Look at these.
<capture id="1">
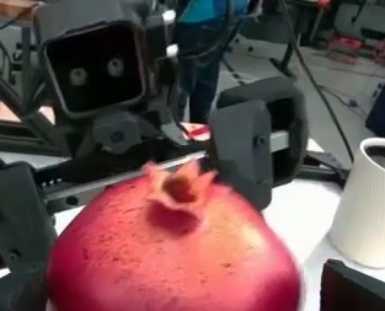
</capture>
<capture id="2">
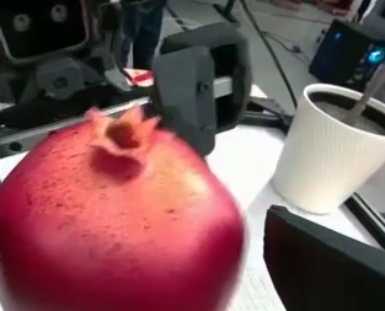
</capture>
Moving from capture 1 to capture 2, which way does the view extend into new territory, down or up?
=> Down.
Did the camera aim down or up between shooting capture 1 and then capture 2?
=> Down.
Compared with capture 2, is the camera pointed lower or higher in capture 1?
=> Higher.
